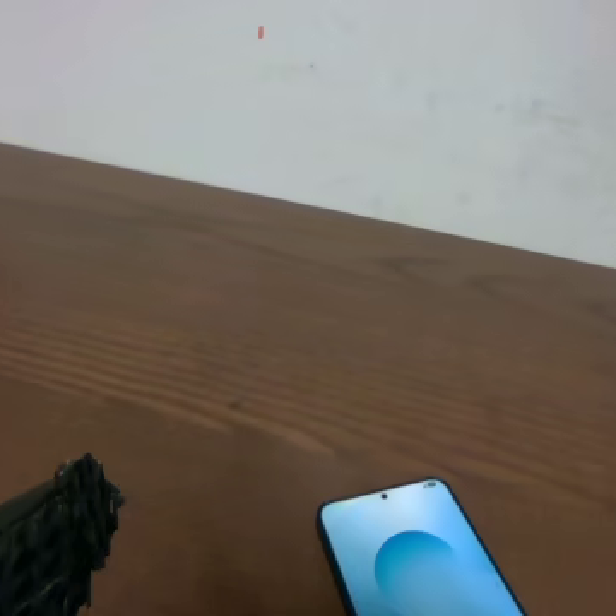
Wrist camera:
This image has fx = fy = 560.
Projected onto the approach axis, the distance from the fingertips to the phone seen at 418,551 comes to 11.6 centimeters.
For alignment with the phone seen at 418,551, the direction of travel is right.
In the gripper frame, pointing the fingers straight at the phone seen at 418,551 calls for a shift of 2.2 centimeters to the right and 14.9 centimeters down.
